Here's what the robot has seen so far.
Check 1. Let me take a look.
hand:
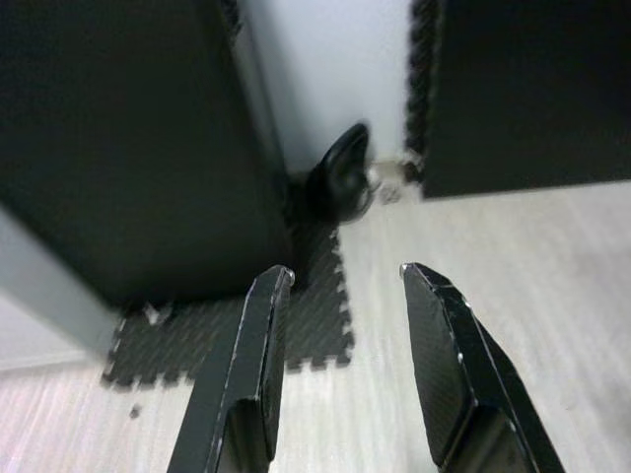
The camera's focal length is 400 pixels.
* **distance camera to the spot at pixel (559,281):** 910 mm
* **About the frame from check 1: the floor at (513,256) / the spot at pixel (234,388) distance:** 1011 mm
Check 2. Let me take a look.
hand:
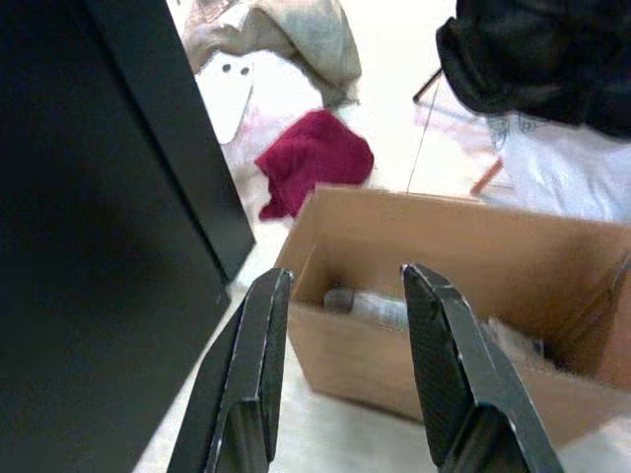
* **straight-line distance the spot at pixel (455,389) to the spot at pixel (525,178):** 850 mm
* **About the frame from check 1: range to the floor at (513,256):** 961 mm
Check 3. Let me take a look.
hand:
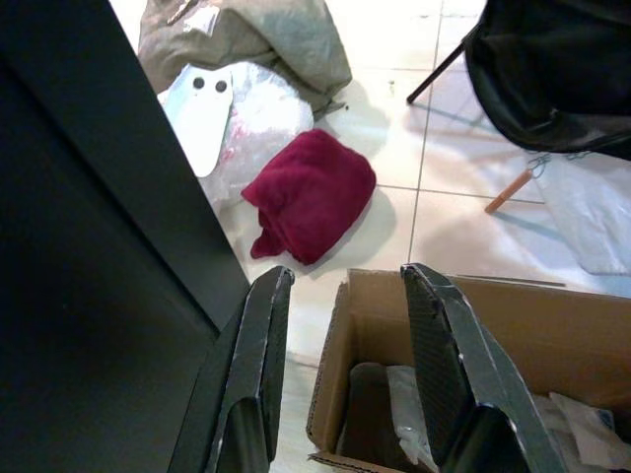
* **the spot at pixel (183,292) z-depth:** 622 mm
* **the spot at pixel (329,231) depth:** 946 mm
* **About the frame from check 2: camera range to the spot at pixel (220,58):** 1153 mm
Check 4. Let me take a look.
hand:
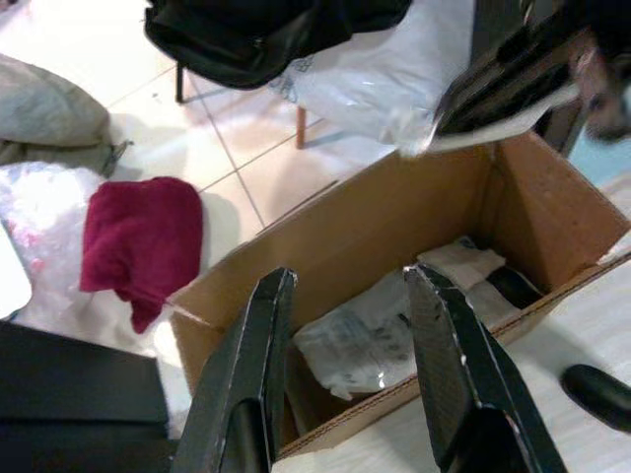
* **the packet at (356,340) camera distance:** 613 mm
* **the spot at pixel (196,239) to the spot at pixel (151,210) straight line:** 125 mm
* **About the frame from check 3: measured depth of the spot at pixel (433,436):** 86 mm
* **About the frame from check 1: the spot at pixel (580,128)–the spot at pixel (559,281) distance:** 349 mm
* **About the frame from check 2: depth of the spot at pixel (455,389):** 72 mm
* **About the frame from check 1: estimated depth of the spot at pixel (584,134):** 922 mm
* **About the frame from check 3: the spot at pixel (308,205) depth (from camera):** 918 mm
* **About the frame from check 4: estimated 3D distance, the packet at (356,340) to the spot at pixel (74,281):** 650 mm
